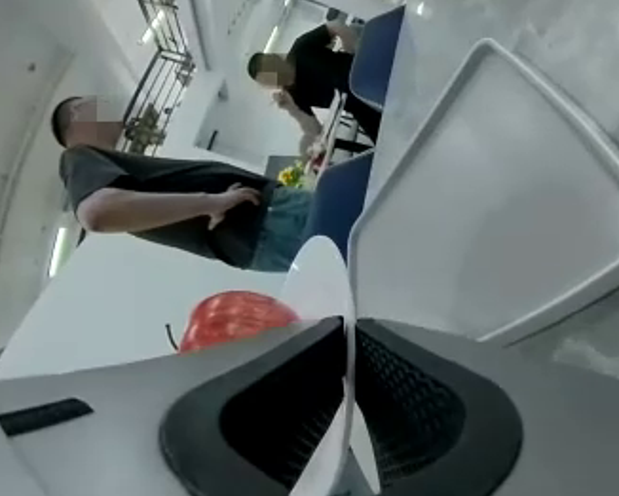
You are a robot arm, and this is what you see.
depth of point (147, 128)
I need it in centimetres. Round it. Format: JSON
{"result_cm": 417}
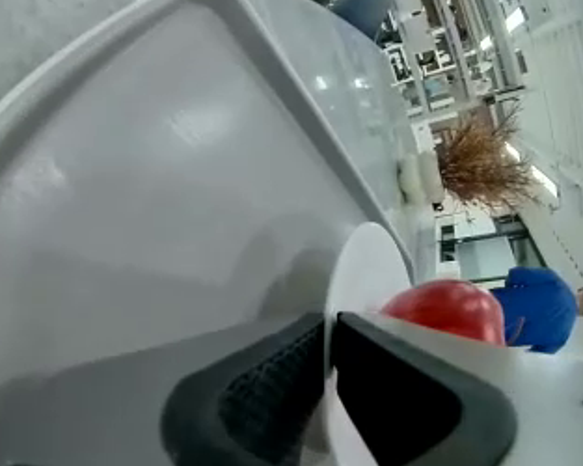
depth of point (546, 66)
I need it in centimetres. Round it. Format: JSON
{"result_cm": 240}
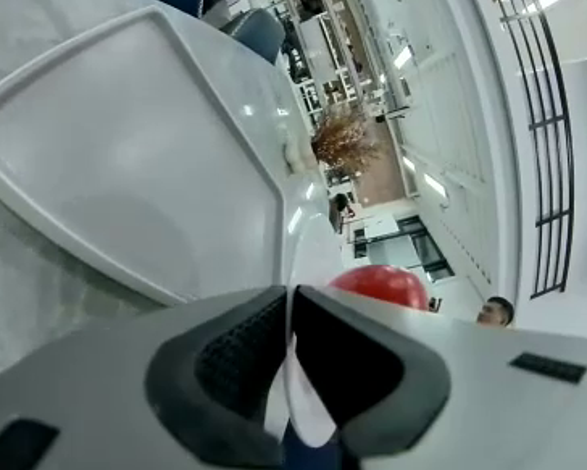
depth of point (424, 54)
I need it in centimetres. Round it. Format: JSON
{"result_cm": 296}
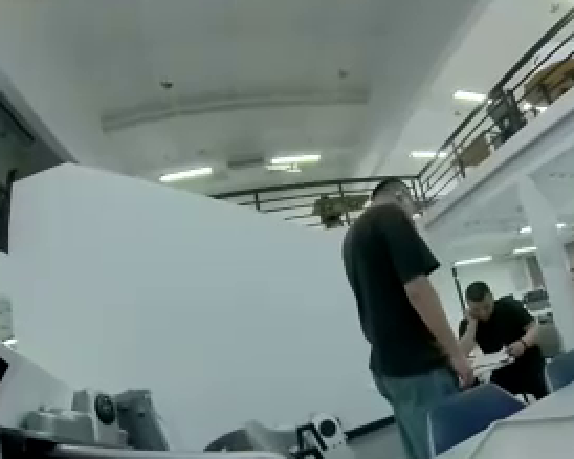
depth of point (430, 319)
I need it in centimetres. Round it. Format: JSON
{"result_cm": 93}
